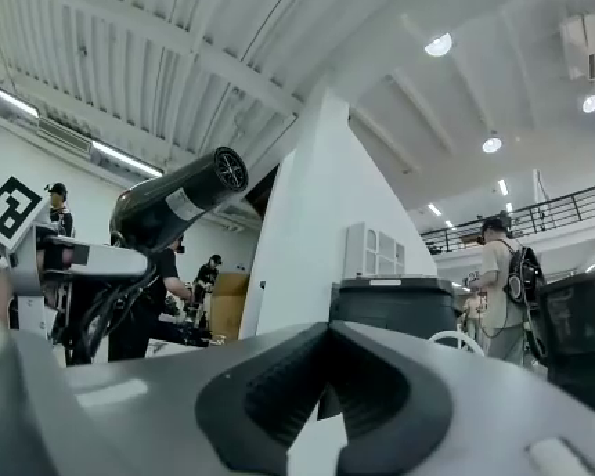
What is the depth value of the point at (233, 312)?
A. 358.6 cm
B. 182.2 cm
B
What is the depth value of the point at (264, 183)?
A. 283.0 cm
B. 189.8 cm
A
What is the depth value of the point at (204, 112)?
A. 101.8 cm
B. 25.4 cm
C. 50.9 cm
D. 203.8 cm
D
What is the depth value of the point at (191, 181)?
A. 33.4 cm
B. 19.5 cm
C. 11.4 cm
B
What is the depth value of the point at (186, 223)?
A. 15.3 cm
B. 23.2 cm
B
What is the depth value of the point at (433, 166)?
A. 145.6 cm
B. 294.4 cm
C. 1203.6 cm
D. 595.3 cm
D
